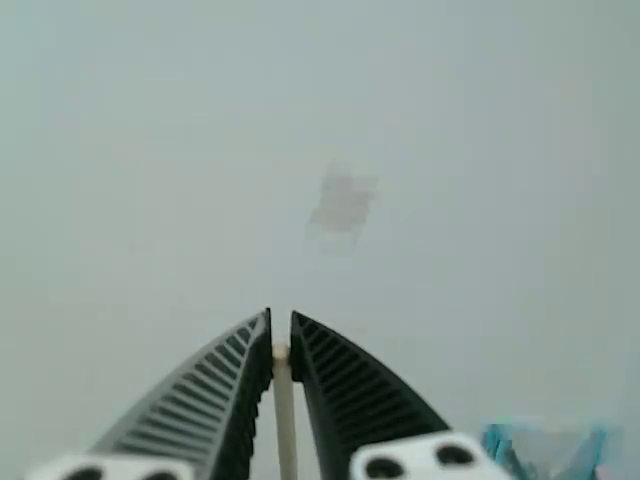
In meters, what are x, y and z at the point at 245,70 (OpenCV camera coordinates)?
(-0.062, -0.145, 0.381)

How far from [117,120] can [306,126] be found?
0.157 m

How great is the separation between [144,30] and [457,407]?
510 mm

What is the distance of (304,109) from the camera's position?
40.4 cm

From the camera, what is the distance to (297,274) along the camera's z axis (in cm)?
44.4

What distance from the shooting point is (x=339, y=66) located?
40.4 centimetres

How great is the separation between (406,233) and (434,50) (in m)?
0.174

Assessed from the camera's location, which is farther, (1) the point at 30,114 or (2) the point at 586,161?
(2) the point at 586,161

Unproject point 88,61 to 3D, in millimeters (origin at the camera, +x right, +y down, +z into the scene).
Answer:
(-176, -138, 346)

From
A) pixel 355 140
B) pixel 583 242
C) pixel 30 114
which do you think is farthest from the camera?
pixel 583 242

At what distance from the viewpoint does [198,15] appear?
36.2 cm

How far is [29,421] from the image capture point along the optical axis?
406 mm

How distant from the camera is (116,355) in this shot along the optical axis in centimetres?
41.2

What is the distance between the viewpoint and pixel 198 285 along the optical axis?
0.418 metres

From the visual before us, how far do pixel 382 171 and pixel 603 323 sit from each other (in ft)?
1.151

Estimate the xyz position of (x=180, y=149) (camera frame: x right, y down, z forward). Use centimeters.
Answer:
(-11.7, -7.8, 38.2)

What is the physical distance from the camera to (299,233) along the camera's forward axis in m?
0.433

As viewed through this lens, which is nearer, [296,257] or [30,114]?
[30,114]

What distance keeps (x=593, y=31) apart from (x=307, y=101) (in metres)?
0.292

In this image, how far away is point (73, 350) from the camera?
401mm

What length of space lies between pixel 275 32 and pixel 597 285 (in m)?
0.455

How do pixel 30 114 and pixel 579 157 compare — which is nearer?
pixel 30 114

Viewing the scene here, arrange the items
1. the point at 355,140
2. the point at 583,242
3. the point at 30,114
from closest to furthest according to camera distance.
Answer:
the point at 30,114 → the point at 355,140 → the point at 583,242
